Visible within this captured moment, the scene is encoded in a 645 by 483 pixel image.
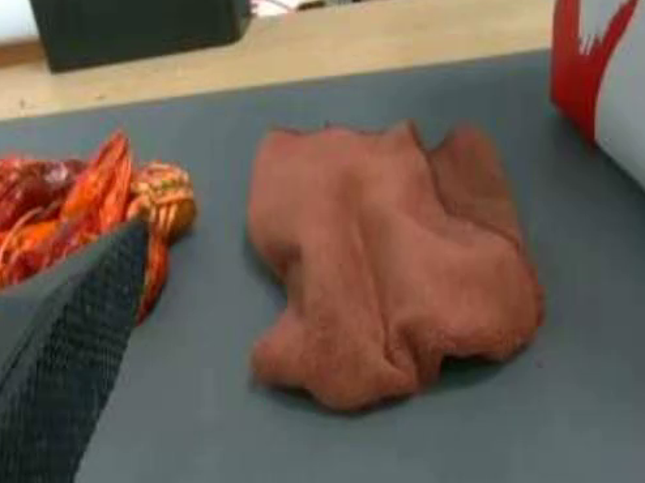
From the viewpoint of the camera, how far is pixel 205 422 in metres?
0.263

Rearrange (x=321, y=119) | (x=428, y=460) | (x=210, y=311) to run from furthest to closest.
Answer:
1. (x=321, y=119)
2. (x=210, y=311)
3. (x=428, y=460)

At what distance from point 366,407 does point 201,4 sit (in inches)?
21.76

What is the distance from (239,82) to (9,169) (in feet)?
0.800

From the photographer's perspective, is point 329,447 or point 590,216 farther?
point 590,216

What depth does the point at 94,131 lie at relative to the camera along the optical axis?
0.568 metres

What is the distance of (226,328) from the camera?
1.014 feet

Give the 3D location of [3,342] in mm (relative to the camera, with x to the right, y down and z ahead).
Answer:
(-42, 10, 87)

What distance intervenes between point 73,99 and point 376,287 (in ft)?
1.623

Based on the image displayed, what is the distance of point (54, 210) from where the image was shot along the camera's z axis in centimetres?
37.5

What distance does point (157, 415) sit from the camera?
0.888ft

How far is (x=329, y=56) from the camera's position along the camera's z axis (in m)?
0.640

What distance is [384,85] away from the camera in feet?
1.785

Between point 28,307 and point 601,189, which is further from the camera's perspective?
point 601,189

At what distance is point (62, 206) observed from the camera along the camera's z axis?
0.373 m

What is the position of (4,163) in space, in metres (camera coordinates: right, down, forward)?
(-0.216, -0.040, 0.440)

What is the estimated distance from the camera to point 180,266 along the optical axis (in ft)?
1.191

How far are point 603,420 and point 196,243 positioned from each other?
0.239 metres

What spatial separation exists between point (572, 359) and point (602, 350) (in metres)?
0.013

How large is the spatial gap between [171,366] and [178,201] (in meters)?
0.100

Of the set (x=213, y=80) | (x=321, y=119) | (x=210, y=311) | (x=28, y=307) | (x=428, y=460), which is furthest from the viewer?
(x=213, y=80)

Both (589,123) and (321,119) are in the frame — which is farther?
(321,119)

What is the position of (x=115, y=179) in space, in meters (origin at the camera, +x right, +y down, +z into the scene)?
(-0.115, -0.026, 0.358)
